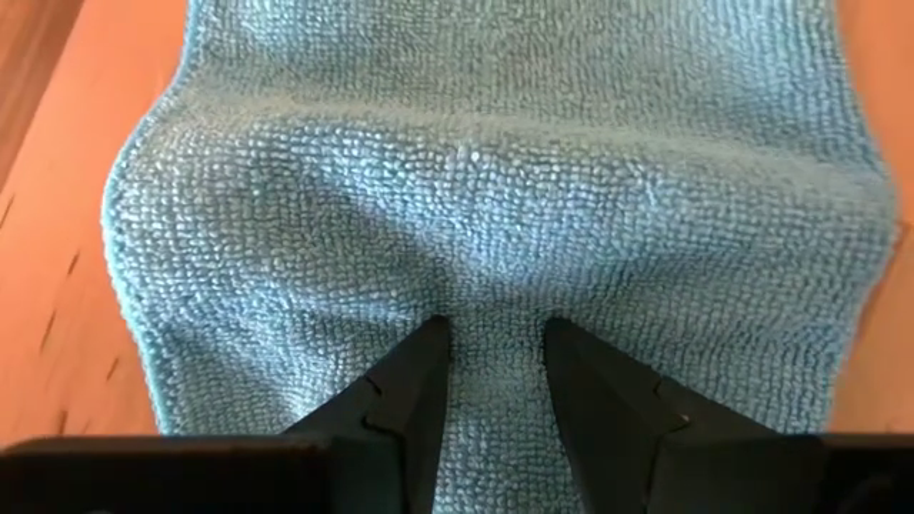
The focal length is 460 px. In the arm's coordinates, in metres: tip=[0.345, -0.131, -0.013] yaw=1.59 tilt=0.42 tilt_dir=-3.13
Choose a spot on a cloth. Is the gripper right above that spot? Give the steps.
Cloth: at (491, 327)
Spot straight below the gripper: (503, 341)
Offset right in the picture: about -0.003 m
Offset up in the picture: about 0.004 m
Picture right, in the arm's axes = (cos(yaw), sin(yaw)) = (cos(1.59), sin(1.59)) = (-0.019, 1.000)
Picture up, in the arm's axes = (-sin(yaw), cos(yaw)) = (-1.000, -0.019)
Move = offset right * picture right + offset up * picture up = -0.003 * (-0.019, 1.000) + 0.004 * (-1.000, -0.019) = (-0.004, -0.003) m
Goal = tip + move = (0.345, -0.131) + (-0.004, -0.003) = (0.341, -0.134) m
Length of the move = sqrt((-0.004)^2 + (-0.003)^2) = 0.005 m
Lined up (within 0.02 m)? 0.005 < 0.02, so yes
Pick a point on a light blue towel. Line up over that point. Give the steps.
Light blue towel: at (491, 286)
Spot straight below the gripper: (503, 341)
Offset right in the picture: about -0.003 m
Offset up in the picture: about 0.013 m
Picture right, in the arm's axes = (cos(yaw), sin(yaw)) = (cos(1.59), sin(1.59)) = (-0.019, 1.000)
Picture up, in the arm's axes = (-sin(yaw), cos(yaw)) = (-1.000, -0.019)
Move = offset right * picture right + offset up * picture up = -0.003 * (-0.019, 1.000) + 0.013 * (-1.000, -0.019) = (-0.013, -0.003) m
Goal = tip + move = (0.345, -0.131) + (-0.013, -0.003) = (0.332, -0.134) m
Length of the move = sqrt((-0.013)^2 + (-0.003)^2) = 0.013 m
Lined up before moving (within 0.02 m)? 0.013 < 0.02, so yes
